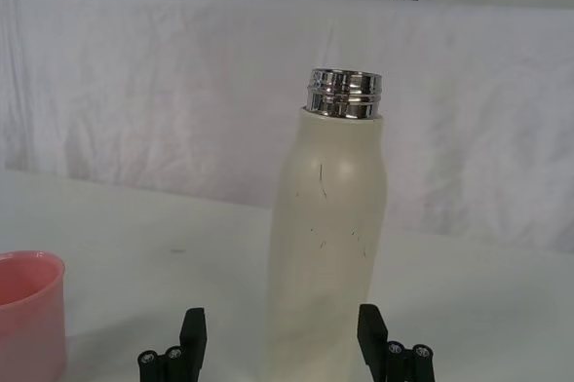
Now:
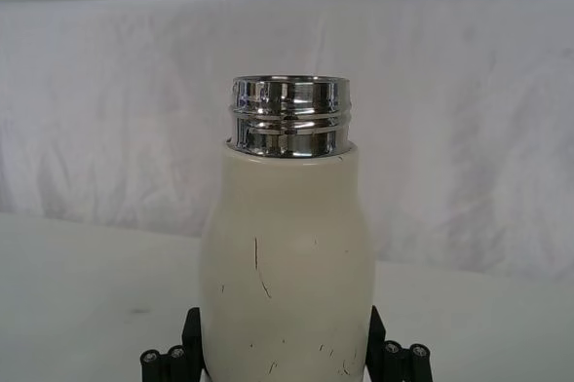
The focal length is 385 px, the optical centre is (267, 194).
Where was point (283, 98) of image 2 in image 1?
[343, 83]
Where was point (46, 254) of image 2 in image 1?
[85, 208]
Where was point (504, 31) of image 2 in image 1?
[478, 41]
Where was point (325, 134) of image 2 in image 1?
[366, 106]
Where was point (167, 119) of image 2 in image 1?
[190, 97]
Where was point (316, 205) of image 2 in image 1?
[356, 144]
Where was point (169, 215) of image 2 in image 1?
[185, 183]
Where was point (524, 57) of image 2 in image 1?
[493, 63]
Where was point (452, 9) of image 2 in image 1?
[438, 19]
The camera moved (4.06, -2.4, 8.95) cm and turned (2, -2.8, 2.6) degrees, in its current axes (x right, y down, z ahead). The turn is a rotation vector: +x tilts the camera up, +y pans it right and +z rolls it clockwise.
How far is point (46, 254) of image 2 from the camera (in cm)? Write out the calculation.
Same point in image 1: (85, 208)
Lens distortion: small
Corrected for the turn = (85, 208) rotated by (-2, 2.8, -2.6) degrees = (108, 229)
Shift in x = 108 - 46 = 62 px
Pixels from centre = 108 - 267 = -159 px
Depth = (focal length * move right - pixels from centre * move ahead) / shift = (385 * 4.06 - (-159) * 8.95) / 62 = (1563.1 - (-1423.05)) / 62 = 2986.15 / 62 = 48.2 cm
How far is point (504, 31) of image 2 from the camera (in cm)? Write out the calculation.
Same point in image 1: (478, 41)
Lens distortion: small
Corrected for the turn = (478, 41) rotated by (-2, 2.8, -2.6) degrees = (493, 42)
Shift in x = 493 - 504 = -11 px
Pixels from centre = 493 - 267 = 226 px
Depth = (focal length * move right - pixels from centre * move ahead) / shift = (385 * 4.06 - 226 * 8.95) / (-11) = (1563.1 - 2022.7) / (-11) = -459.6 / (-11) = 41.8 cm
